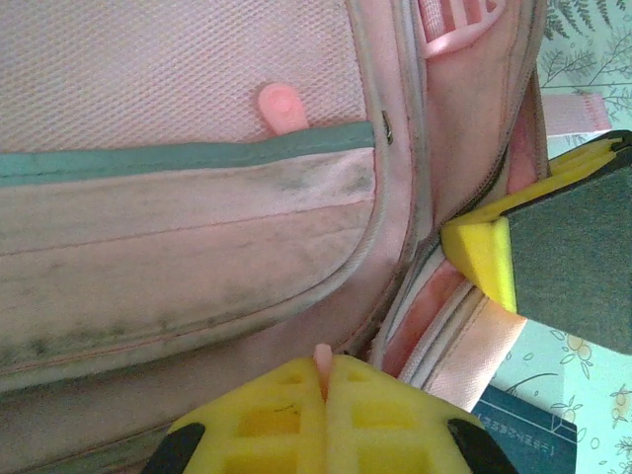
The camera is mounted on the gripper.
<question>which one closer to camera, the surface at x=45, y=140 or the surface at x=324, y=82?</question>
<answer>The surface at x=45, y=140</answer>
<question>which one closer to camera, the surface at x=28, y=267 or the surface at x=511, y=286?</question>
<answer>The surface at x=28, y=267</answer>
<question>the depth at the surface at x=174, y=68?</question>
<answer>Around 11.2cm</answer>
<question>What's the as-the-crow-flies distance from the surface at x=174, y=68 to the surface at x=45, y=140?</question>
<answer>Around 4.0cm</answer>
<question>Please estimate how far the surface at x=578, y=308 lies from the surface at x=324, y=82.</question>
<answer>Around 10.7cm</answer>
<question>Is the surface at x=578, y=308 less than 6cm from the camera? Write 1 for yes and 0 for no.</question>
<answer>0</answer>
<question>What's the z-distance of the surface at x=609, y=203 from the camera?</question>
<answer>Around 10.0cm</answer>
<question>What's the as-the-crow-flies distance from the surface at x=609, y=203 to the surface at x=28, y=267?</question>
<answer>Around 15.0cm</answer>
